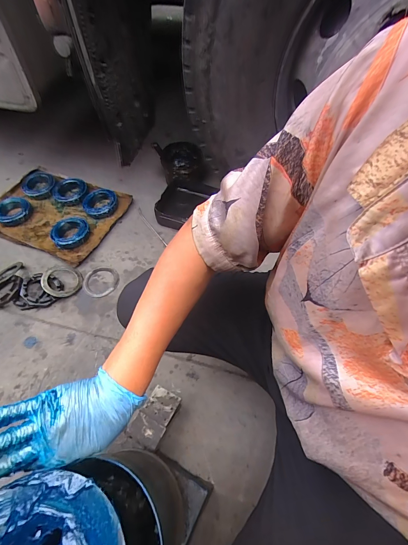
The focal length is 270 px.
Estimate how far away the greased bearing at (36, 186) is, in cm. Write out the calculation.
Opposite edges: (20, 184), (55, 184)
Physical size: about 15.5 cm
Apparent size = 55 - 20 = 35 px
Depth = focal length * physical size / apparent size = 270 * 15.5 / 35 = 119.6 cm
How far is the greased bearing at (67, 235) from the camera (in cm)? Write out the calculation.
Opposite edges: (49, 233), (90, 233)
Physical size: about 15.6 cm
Apparent size = 90 - 49 = 41 px
Depth = focal length * physical size / apparent size = 270 * 15.6 / 41 = 102.7 cm
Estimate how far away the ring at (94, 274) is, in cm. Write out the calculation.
Opposite edges: (82, 282), (119, 282)
Physical size: about 12.7 cm
Apparent size = 119 - 82 = 37 px
Depth = focal length * physical size / apparent size = 270 * 12.7 / 37 = 92.7 cm
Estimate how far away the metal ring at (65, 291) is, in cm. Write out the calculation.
Opposite edges: (40, 282), (82, 282)
Physical size: about 14.6 cm
Apparent size = 82 - 40 = 42 px
Depth = focal length * physical size / apparent size = 270 * 14.6 / 42 = 93.9 cm
